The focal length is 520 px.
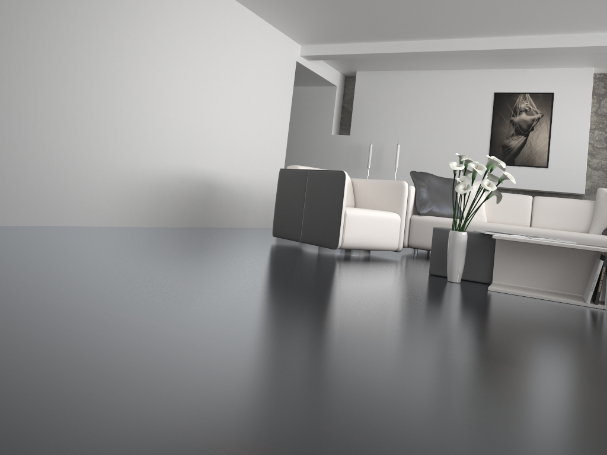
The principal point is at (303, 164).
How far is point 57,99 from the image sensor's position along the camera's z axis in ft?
12.7

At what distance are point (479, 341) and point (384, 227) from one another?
258cm

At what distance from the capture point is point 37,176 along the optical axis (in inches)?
148

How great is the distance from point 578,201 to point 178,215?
12.8 ft

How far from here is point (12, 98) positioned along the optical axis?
355 cm

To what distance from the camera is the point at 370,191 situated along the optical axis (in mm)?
4744

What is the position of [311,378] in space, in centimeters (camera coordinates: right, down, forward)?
(2, 48, 117)

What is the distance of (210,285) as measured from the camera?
217 cm

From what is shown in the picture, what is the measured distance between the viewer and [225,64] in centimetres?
566

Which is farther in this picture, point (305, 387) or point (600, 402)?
point (600, 402)

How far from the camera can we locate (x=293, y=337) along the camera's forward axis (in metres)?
1.50

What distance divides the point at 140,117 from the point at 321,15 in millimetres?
2457

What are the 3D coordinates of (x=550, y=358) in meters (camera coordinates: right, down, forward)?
(0.75, 0.59, 1.58)

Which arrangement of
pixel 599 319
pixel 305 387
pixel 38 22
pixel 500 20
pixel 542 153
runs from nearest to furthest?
pixel 305 387
pixel 599 319
pixel 38 22
pixel 500 20
pixel 542 153

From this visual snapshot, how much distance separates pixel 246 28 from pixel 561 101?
417cm

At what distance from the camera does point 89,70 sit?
13.4 feet

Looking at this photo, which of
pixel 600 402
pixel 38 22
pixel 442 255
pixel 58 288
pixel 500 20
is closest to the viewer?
pixel 600 402

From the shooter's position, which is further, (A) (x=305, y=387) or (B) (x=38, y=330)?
(B) (x=38, y=330)

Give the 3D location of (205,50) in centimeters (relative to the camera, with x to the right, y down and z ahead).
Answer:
(-100, -117, 534)

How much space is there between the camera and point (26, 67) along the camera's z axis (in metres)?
3.63

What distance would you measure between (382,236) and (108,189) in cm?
230

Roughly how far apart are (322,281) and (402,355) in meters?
1.22

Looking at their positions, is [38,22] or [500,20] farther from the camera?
[500,20]
